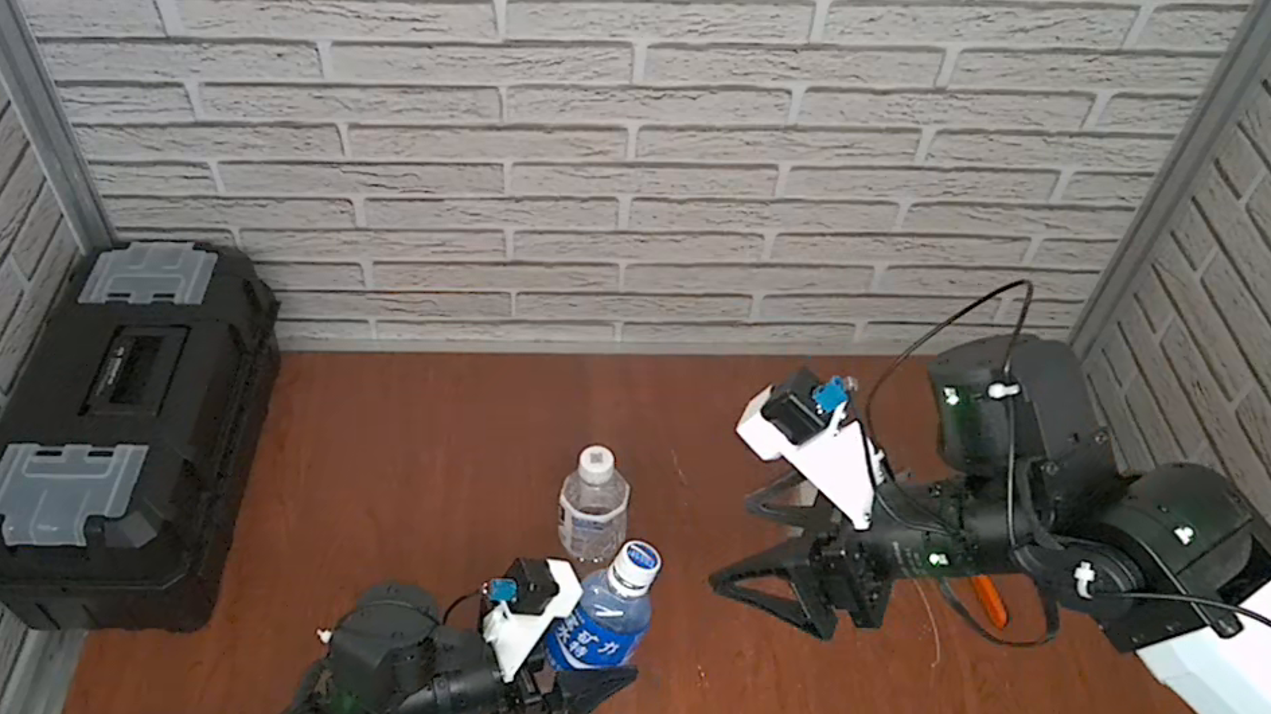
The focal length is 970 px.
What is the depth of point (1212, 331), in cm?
101.8
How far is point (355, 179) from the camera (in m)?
1.08
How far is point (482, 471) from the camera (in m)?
1.11
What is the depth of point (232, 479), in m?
0.97
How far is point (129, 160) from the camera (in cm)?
106.1
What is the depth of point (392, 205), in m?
1.11
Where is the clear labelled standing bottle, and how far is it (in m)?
(595, 511), 0.871 m
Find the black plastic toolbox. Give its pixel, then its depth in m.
(108, 488), 0.870 m
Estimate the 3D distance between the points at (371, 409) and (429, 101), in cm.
36.6
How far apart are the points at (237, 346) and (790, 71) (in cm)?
64.1
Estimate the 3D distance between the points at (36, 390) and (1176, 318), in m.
1.21
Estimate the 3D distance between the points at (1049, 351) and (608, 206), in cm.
70.5
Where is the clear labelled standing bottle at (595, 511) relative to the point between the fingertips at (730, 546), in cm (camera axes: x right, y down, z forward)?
-8.2, -0.7, 23.1
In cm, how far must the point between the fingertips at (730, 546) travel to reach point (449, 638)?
19.3
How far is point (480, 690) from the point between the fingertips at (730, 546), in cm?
21.3
